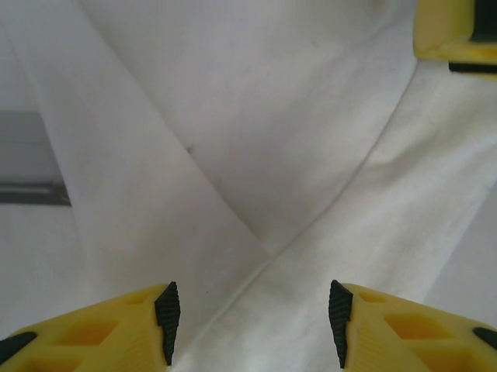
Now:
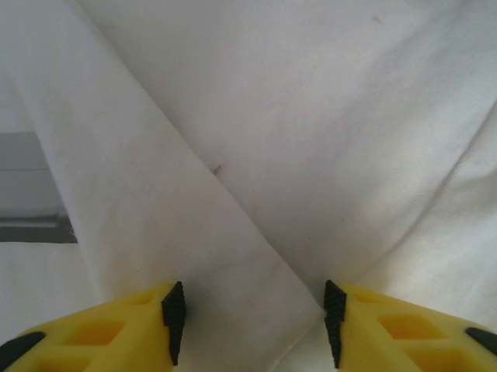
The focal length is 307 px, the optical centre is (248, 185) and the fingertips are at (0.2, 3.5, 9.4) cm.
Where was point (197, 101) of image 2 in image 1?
[176, 91]
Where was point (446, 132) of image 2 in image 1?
[362, 129]
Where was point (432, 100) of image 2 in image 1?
[352, 105]
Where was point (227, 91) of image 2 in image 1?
[200, 86]
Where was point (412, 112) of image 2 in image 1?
[338, 113]
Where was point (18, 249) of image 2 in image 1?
[15, 213]
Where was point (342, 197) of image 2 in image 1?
[287, 173]
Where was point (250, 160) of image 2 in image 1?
[217, 142]
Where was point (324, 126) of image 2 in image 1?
[274, 118]
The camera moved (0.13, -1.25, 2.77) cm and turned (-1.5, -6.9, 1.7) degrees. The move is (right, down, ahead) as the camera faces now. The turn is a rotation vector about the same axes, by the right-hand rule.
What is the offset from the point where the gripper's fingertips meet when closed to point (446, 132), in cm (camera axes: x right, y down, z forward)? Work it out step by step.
Match in image 1: (362, 129)
Lens distortion: small
Without the rotation = (362, 129) rotated by (1.5, 6.9, -1.7) degrees = (405, 113)
Disparity in x = 405 - 446 = -41 px
Pixels from centre = 405 - 248 = 157 px
Depth = (focal length · move right - pixels from centre · move ahead) / disparity = (307 · 0.13 - 157 · 2.77) / (-41) = (39.91 - 434.89) / (-41) = -394.98 / (-41) = 9.6 cm
Right of the camera = (x - centre x) · depth / focal length = (446 - 248) · 9.6 / 307 = 6.2 cm
Down from the camera = (y - centre y) · depth / focal length = (132 - 185) · 9.6 / 307 = -1.7 cm
From the fingertips = (right, down, depth) - fingertips = (6.2, -1.7, 9.6) - (0.2, 3.5, 9.4) = (6.0, -5.2, 0.2) cm
Between the fingers? no
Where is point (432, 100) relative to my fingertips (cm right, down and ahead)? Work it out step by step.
Match in image 1: (352, 105)
Lens distortion: small
Without the rotation = (352, 105) rotated by (1.5, 6.9, -1.7) degrees = (393, 88)
Disparity in x = 393 - 432 = -39 px
Pixels from centre = 393 - 248 = 145 px
Depth = (focal length · move right - pixels from centre · move ahead) / disparity = (307 · 0.13 - 145 · 2.77) / (-39) = (39.91 - 401.65) / (-39) = -361.74 / (-39) = 9.3 cm
Right of the camera = (x - centre x) · depth / focal length = (432 - 248) · 9.3 / 307 = 5.6 cm
Down from the camera = (y - centre y) · depth / focal length = (100 - 185) · 9.3 / 307 = -2.6 cm
From the fingertips = (right, down, depth) - fingertips = (5.6, -2.6, 9.3) - (0.2, 3.5, 9.4) = (5.4, -6.1, -0.1) cm
Between the fingers? no
